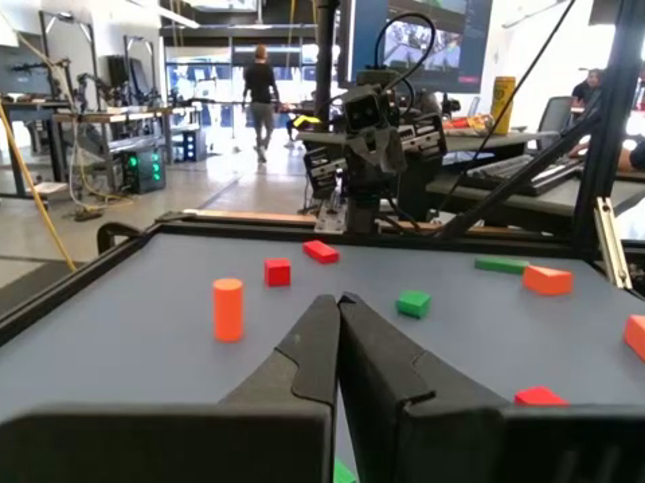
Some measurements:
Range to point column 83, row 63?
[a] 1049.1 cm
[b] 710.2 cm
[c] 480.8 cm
c
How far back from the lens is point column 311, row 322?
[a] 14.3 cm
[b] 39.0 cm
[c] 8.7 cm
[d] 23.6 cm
c
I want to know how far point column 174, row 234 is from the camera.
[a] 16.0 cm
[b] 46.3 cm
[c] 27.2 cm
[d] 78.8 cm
d
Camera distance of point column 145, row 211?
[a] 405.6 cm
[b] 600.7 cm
a
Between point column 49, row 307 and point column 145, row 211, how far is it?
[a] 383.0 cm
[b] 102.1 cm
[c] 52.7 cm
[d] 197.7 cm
a
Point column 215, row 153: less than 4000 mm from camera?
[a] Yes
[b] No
b
